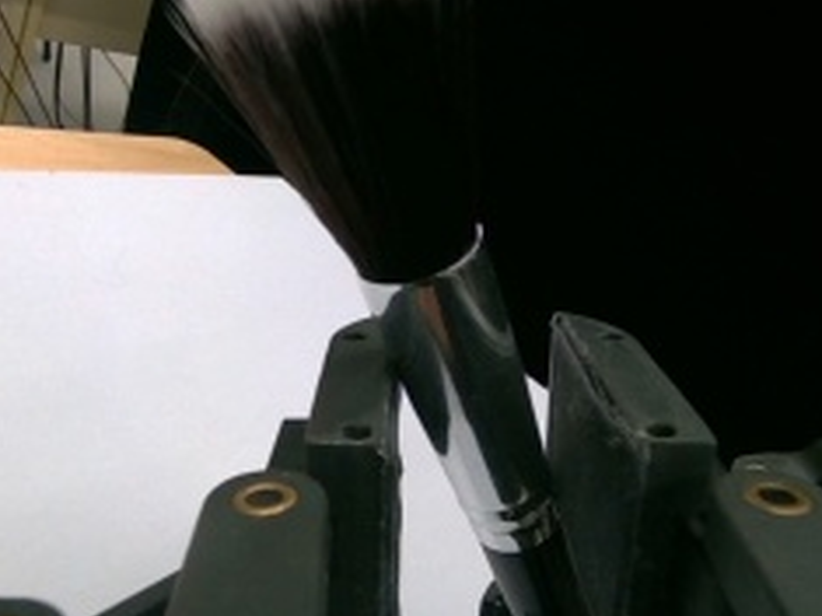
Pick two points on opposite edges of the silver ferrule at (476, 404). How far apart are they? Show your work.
Real span: about 1.3 cm
Edges: (422, 423), (525, 388)
Span in the image = sqrt((525 - 422)^2 + (423 - 388)^2) = 109 px
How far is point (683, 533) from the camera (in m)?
0.073
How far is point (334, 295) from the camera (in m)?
0.483
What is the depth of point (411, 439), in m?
0.386
